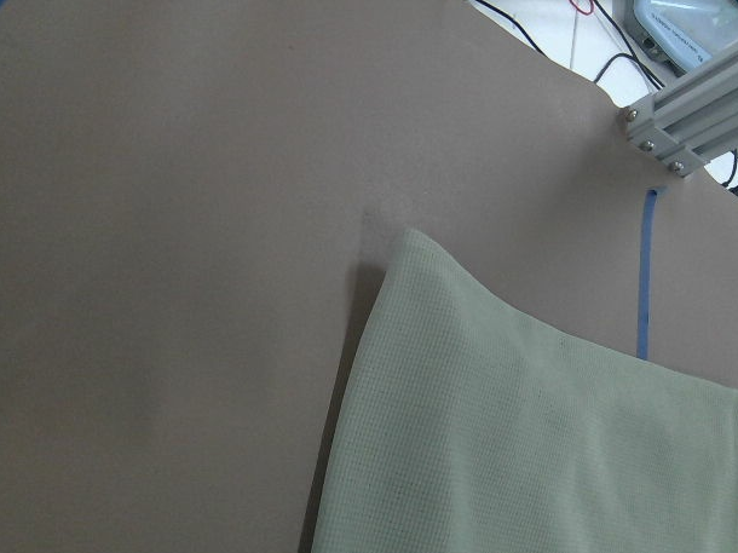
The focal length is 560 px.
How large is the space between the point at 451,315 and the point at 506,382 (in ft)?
0.16

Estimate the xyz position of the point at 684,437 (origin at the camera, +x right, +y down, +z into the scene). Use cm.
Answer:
(20.1, 10.3, 35.8)

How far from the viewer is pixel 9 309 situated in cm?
20.4

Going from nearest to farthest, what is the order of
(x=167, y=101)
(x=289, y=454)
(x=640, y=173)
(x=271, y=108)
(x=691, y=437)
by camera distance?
1. (x=289, y=454)
2. (x=167, y=101)
3. (x=271, y=108)
4. (x=691, y=437)
5. (x=640, y=173)

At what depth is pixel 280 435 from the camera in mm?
237

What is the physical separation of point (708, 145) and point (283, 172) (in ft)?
1.04

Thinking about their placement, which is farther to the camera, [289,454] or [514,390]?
[514,390]

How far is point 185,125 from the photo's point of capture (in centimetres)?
25.9

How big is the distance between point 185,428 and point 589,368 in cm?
23.5

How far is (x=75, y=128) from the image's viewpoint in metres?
0.23

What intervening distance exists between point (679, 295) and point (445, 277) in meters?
0.21

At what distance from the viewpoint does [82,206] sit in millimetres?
227

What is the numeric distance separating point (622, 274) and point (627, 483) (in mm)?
134

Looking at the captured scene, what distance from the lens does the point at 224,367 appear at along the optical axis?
0.770ft

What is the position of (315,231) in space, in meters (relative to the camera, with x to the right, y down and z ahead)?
(-0.026, -0.022, 0.275)

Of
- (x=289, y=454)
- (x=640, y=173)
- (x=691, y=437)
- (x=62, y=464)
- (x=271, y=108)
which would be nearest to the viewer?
(x=62, y=464)

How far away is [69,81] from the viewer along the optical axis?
9.42 inches

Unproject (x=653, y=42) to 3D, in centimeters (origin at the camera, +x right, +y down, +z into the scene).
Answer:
(34.4, -28.2, 68.4)

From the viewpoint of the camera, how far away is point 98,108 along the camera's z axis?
0.793ft

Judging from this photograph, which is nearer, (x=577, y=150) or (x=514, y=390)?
(x=514, y=390)

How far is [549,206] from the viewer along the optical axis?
36.3 cm

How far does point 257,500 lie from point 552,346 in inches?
7.43

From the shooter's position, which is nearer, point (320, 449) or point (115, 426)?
point (115, 426)
